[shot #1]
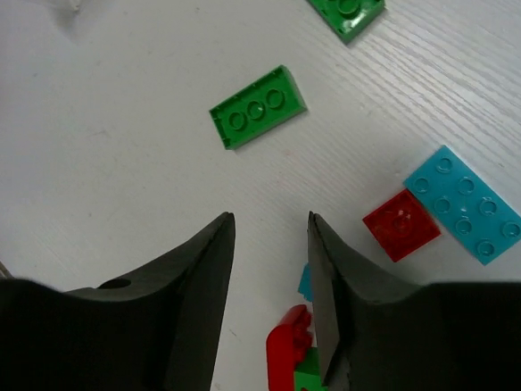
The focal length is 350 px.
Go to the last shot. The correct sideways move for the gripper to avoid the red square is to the left.
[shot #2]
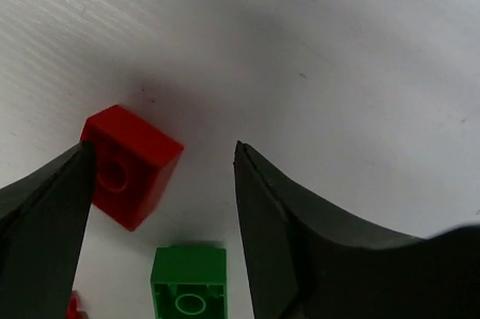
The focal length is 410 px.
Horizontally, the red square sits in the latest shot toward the left.
